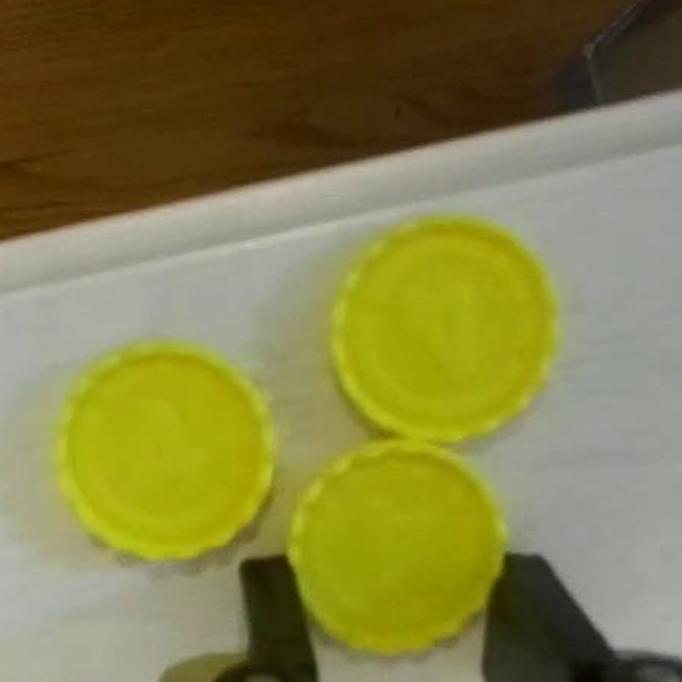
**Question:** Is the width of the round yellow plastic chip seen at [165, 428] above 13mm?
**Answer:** yes

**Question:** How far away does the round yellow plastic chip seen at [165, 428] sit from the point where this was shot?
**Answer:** around 166mm

